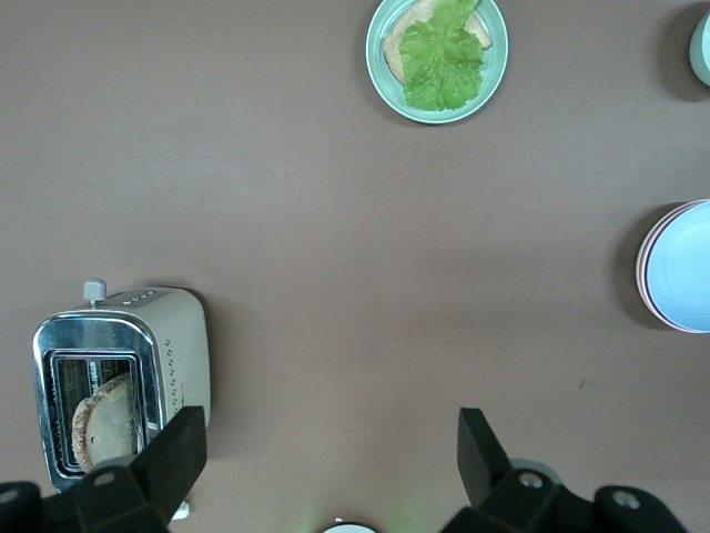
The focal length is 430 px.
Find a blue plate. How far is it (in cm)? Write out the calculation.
Pixel: (679, 258)
Endpoints: (677, 217), (677, 327)
Size in the image = 327 − 217 = 110 px
True size ≈ 16.4 cm
Depth = focal length × true size ÷ size in the image = 430 × 16.4 ÷ 110 = 64.1 cm
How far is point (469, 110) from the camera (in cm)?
61.3
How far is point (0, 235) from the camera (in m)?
0.66
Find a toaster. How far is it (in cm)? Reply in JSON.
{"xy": [144, 333], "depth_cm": 50.0}
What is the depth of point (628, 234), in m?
0.66
